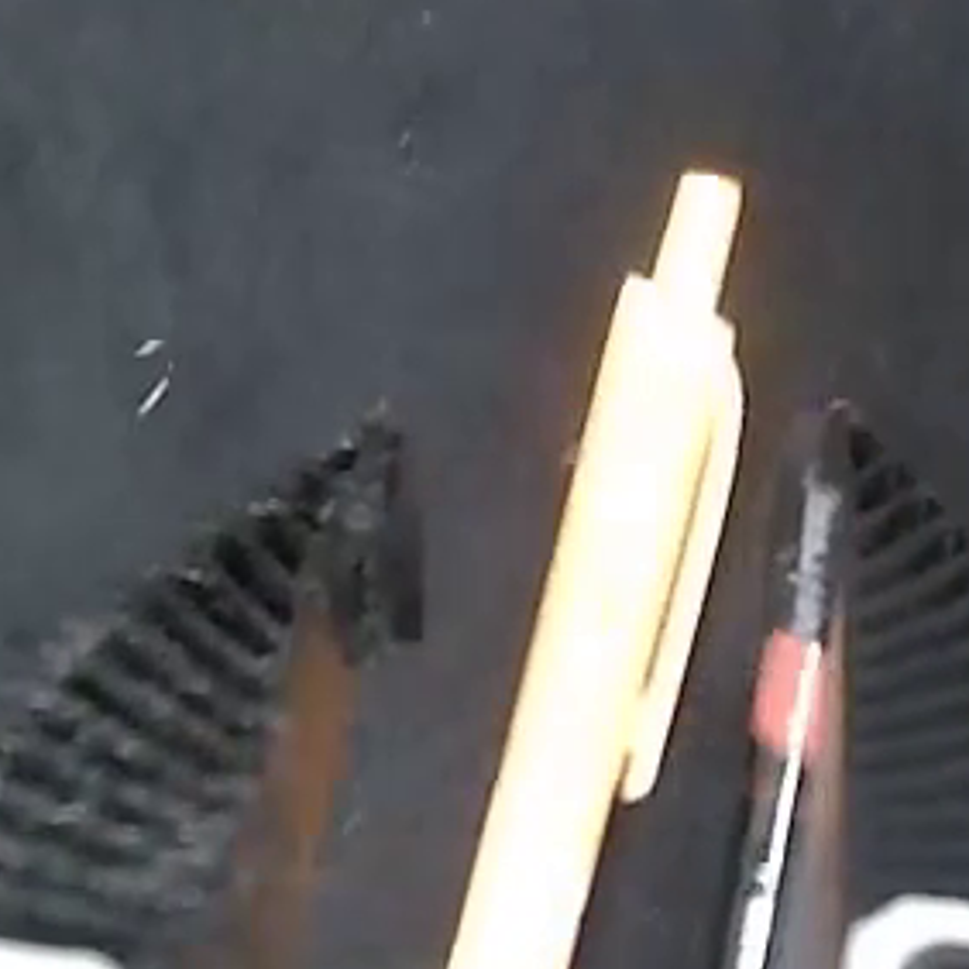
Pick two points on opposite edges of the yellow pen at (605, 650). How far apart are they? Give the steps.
Actual size ≈ 1.6 cm
Opposite edges: (533, 632), (686, 671)
Apparent size = sqrt((686 - 533)^2 + (671 - 632)^2) = 158 px
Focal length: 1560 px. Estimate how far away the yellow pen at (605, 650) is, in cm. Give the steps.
Depth = focal length * actual size / apparent size = 1560 * 1.6 / 158 = 15.8 cm
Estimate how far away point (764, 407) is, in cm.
14.7
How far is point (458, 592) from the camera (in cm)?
15.0
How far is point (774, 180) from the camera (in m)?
0.142
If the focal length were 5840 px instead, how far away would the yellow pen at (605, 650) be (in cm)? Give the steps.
Depth = focal length * actual size / apparent size = 5840 * 1.6 / 158 = 59.1 cm
